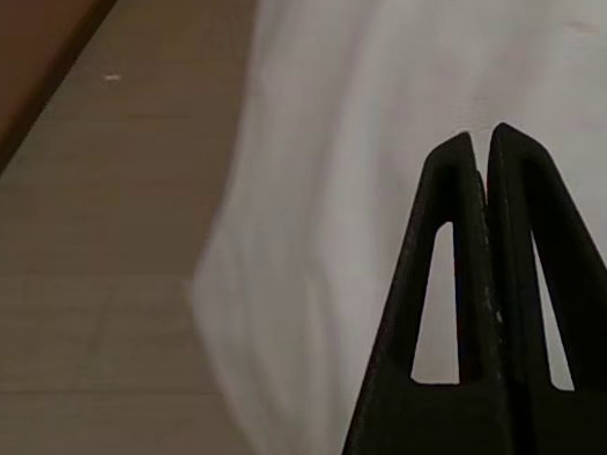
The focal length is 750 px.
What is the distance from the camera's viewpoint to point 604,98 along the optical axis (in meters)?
0.23

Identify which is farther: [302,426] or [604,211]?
[302,426]

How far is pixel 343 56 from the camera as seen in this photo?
0.32 metres

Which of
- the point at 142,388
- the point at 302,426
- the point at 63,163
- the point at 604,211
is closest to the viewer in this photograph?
the point at 604,211

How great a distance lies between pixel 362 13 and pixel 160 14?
158.9 centimetres

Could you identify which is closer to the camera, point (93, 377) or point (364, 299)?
point (364, 299)

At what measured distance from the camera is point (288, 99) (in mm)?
329

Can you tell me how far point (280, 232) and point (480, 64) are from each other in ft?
0.35

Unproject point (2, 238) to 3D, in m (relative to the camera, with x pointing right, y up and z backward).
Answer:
(-0.462, -0.015, -1.259)

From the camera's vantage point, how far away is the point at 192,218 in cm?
125.2

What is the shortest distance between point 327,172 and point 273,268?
0.164 ft

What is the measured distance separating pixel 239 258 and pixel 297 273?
4.6 centimetres

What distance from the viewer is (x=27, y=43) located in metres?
1.49

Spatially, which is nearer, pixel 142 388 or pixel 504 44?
pixel 504 44

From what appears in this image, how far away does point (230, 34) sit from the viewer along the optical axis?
5.647 feet

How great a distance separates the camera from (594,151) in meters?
0.23

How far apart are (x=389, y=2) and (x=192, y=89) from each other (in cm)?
130.0

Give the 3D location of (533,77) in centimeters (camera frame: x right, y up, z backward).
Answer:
(7.3, 4.8, -23.0)

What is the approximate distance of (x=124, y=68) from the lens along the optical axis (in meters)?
1.64

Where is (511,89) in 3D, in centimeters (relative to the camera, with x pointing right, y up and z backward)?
(6.7, 4.5, -23.3)

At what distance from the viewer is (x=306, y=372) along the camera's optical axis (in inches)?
10.92

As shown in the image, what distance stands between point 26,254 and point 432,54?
42.14 inches

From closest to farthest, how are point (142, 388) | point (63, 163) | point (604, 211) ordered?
point (604, 211) < point (142, 388) < point (63, 163)
